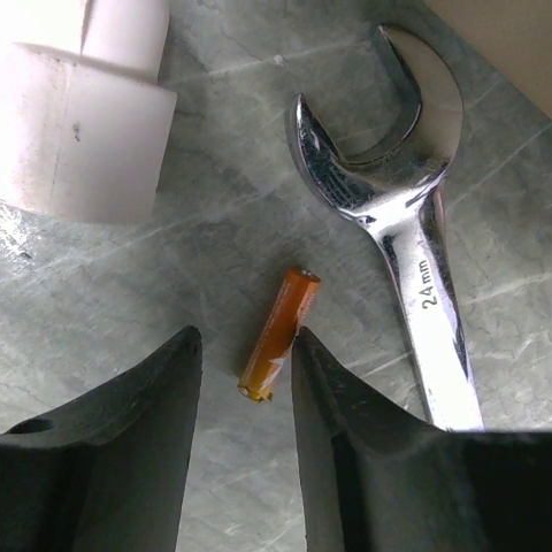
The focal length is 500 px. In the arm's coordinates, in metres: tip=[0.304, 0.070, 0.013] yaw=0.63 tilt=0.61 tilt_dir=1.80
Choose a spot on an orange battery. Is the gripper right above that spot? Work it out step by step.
Orange battery: pixel (299, 286)
Spot straight below the gripper: (238, 329)
Gap right in the image ≈ 0.015 m
Gap up in the image ≈ 0.016 m
Image right, in the arm's axes = (cos(yaw), sin(yaw)) = (cos(0.63), sin(0.63)) = (0.808, 0.589)
Image up, in the arm's axes = (-sin(yaw), cos(yaw)) = (-0.589, 0.808)
Move = gap right × image right + gap up × image up = 0.015 × (0.808, 0.589) + 0.016 × (-0.589, 0.808) = (0.003, 0.022) m
Target = tip + move = (0.304, 0.070) + (0.003, 0.022) = (0.307, 0.092) m
Distance to move = √(0.003² + 0.022²) = 0.022 m
Lined up (within 0.02 m)? 0.022 ≥ 0.02, so no
